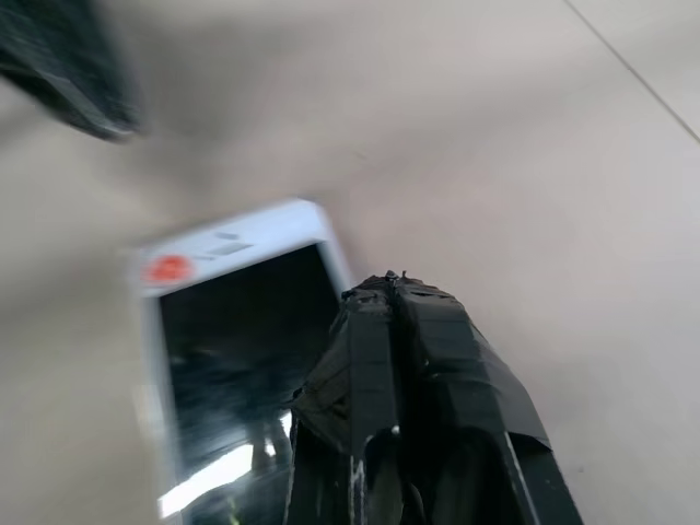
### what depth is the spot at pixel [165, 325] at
11.8 cm

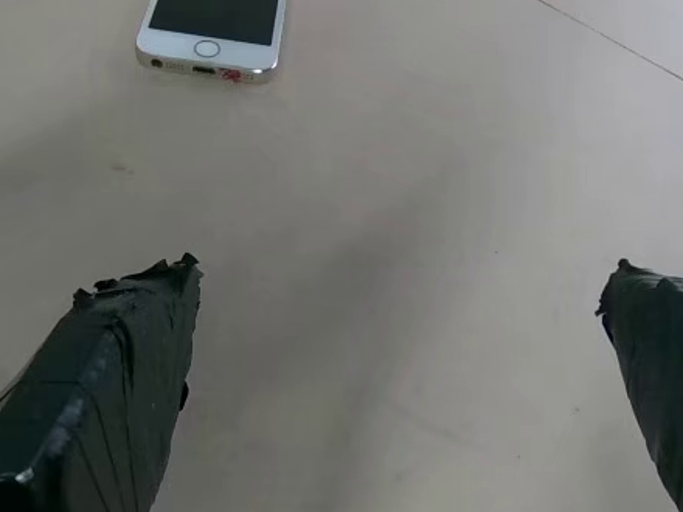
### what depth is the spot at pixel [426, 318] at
18.7 cm

